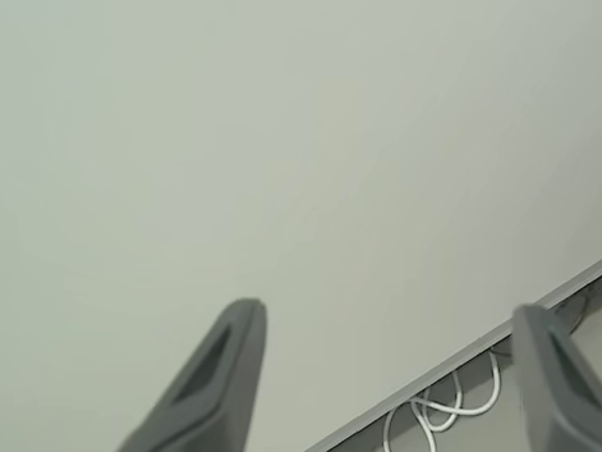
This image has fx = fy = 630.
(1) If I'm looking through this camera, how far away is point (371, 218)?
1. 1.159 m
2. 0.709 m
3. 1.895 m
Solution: 2. 0.709 m
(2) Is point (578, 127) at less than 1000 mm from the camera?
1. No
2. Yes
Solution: 2. Yes
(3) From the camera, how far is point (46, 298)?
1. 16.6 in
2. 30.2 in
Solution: 2. 30.2 in
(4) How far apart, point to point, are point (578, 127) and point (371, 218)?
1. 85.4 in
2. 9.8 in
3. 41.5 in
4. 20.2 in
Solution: 2. 9.8 in
